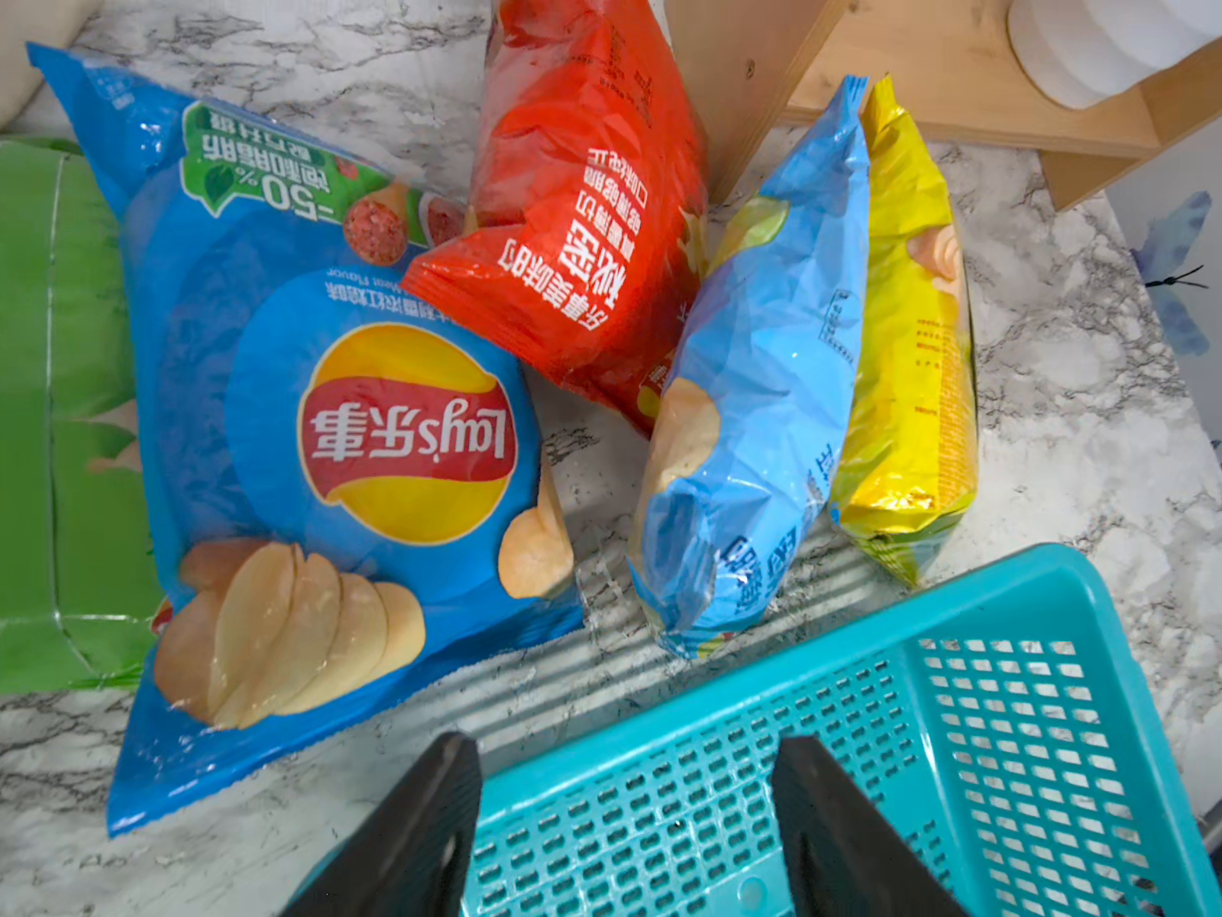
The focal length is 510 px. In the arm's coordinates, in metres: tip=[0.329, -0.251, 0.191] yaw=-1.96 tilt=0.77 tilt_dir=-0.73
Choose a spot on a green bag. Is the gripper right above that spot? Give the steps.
Green bag: pixel (24, 594)
Going straight down, the gripper lands at: (515, 663)
Gap right in the picture ≈ -0.159 m
Gap up in the picture ≈ 0.030 m
Picture right, in the arm's axes = (cos(yaw), sin(yaw)) = (cos(-1.96), sin(-1.96)) = (-0.379, -0.925)
Picture up, in the arm's axes = (-sin(yaw), cos(yaw)) = (0.925, -0.379)
Move = gap right * picture right + gap up * picture up = -0.159 * (-0.379, -0.925) + 0.030 * (0.925, -0.379) = (0.088, 0.136) m
Target = tip + move = (0.329, -0.251) + (0.088, 0.136) = (0.417, -0.115) m
Length of the move = sqrt(0.088^2 + 0.136^2) = 0.162 m
Lined up (within 0.02 m)? 0.162 >= 0.02, so no
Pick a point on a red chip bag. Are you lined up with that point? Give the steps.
Red chip bag: pixel (569, 272)
Going straight down, the gripper lands at: (515, 663)
Gap right in the picture ≈ 0.000 m
Gap up in the picture ≈ 0.139 m
Picture right, in the arm's axes = (cos(yaw), sin(yaw)) = (cos(-1.96), sin(-1.96)) = (-0.379, -0.925)
Picture up, in the arm's axes = (-sin(yaw), cos(yaw)) = (0.925, -0.379)
Move = gap right * picture right + gap up * picture up = 0.000 * (-0.379, -0.925) + 0.139 * (0.925, -0.379) = (0.129, -0.053) m
Target = tip + move = (0.329, -0.251) + (0.129, -0.053) = (0.458, -0.304) m
Length of the move = sqrt(0.129^2 + (-0.053)^2) = 0.139 m
Lined up (within 0.02 m)? 0.139 >= 0.02, so no
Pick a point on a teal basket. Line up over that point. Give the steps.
Teal basket: pixel (977, 701)
Going straight down, the gripper lands at: (515, 663)
Gap right in the picture ≈ 0.255 m
Gap up in the picture ≈ -0.023 m
Picture right, in the arm's axes = (cos(yaw), sin(yaw)) = (cos(-1.96), sin(-1.96)) = (-0.379, -0.925)
Picture up, in the arm's axes = (-sin(yaw), cos(yaw)) = (0.925, -0.379)
Move = gap right * picture right + gap up * picture up = 0.255 * (-0.379, -0.925) + (-0.023) * (0.925, -0.379) = (-0.118, -0.227) m
Target = tip + move = (0.329, -0.251) + (-0.118, -0.227) = (0.211, -0.478) m
Length of the move = sqrt((-0.118)^2 + (-0.227)^2) = 0.256 m
Lined up to begin with (within 0.02 m)? 0.256 >= 0.02, so no
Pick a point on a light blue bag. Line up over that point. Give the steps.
Light blue bag: pixel (758, 396)
Going straight down, the gripper lands at: (515, 663)
Gap right in the picture ≈ 0.059 m
Gap up in the picture ≈ 0.089 m
Picture right, in the arm's axes = (cos(yaw), sin(yaw)) = (cos(-1.96), sin(-1.96)) = (-0.379, -0.925)
Picture up, in the arm's axes = (-sin(yaw), cos(yaw)) = (0.925, -0.379)
Move = gap right * picture right + gap up * picture up = 0.059 * (-0.379, -0.925) + 0.089 * (0.925, -0.379) = (0.060, -0.088) m
Target = tip + move = (0.329, -0.251) + (0.060, -0.088) = (0.389, -0.339) m
Length of the move = sqrt(0.060^2 + (-0.088)^2) = 0.107 m
Lined up to begin with (within 0.02 m)? 0.107 >= 0.02, so no
